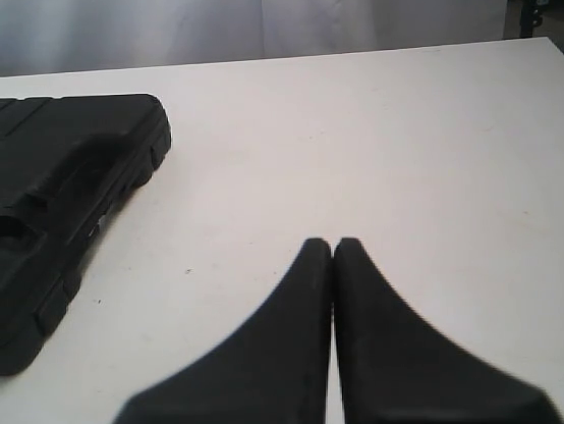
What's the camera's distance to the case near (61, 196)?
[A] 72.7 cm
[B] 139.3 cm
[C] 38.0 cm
[C] 38.0 cm

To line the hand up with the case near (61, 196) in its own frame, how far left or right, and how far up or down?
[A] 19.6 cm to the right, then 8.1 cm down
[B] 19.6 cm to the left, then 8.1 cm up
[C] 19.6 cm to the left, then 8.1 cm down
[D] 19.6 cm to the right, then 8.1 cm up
[C] 19.6 cm to the left, then 8.1 cm down

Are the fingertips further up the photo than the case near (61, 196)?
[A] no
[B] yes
[A] no

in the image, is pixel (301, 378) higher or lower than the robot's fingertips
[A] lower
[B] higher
[A] lower

